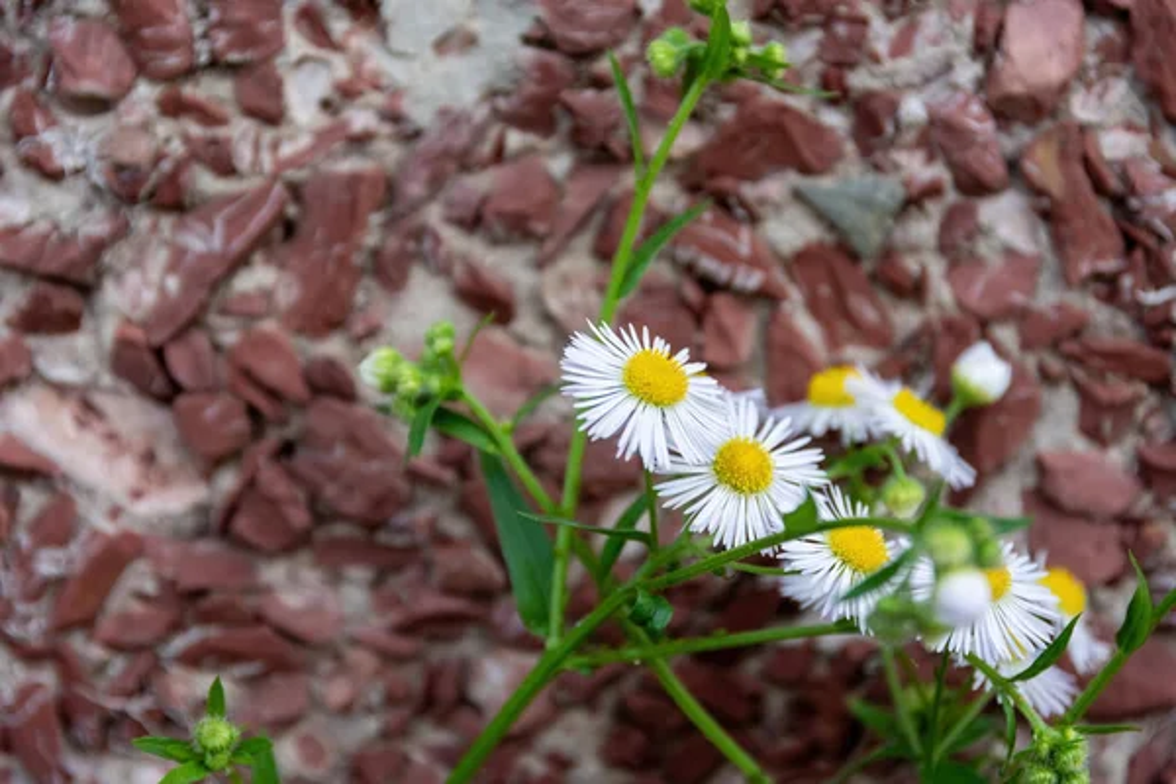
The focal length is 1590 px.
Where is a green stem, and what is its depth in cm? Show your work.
Position in the image: (708, 643)
Opposite edges: (567, 665), (853, 626)
Apparent size = √((853 − 567)² + (665 − 626)²) = 289 px
True size ≈ 3.1 cm
Depth = focal length × true size ÷ apparent size = 1590 × 3.1 ÷ 289 = 17.1 cm
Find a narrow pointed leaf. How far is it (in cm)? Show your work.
Position in the image: (520, 545)
Opposite edges: (492, 455), (545, 632)
Apparent size = √((545 − 492)² + (632 − 455)²) = 185 px
True size ≈ 2.2 cm
Depth = focal length × true size ÷ apparent size = 1590 × 2.2 ÷ 185 = 18.9 cm
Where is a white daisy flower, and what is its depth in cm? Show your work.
Position in the image: (743, 479)
Opposite edges: (673, 508), (808, 441)
Apparent size = √((808 − 673)² + (508 − 441)²) = 151 px
True size ≈ 1.6 cm
Depth = focal length × true size ÷ apparent size = 1590 × 1.6 ÷ 151 = 16.8 cm
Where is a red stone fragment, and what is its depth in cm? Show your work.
Position in the image: (328, 247)
Opposite edges: (304, 332), (351, 171)
Apparent size = √((351 − 304)² + (332 − 171)²) = 168 px
True size ≈ 2.2 cm
Depth = focal length × true size ÷ apparent size = 1590 × 2.2 ÷ 168 = 20.8 cm
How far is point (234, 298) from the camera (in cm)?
21.1
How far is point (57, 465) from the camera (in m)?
0.211
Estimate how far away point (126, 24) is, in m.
0.203
